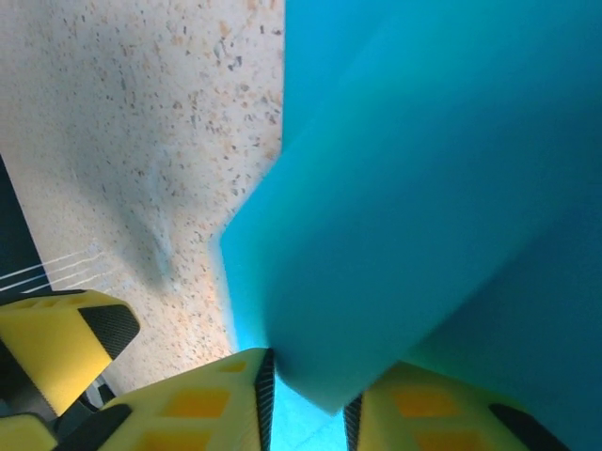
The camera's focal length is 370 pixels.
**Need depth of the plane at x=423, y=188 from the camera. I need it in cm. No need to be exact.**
6 cm.

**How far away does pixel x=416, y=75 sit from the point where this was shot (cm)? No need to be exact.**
6 cm.

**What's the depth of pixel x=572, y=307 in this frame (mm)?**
60 mm.

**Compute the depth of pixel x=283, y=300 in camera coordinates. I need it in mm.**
90 mm.

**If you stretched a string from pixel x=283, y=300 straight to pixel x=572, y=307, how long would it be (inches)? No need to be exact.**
2 in.

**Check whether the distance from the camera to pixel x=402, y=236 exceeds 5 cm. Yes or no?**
Yes.

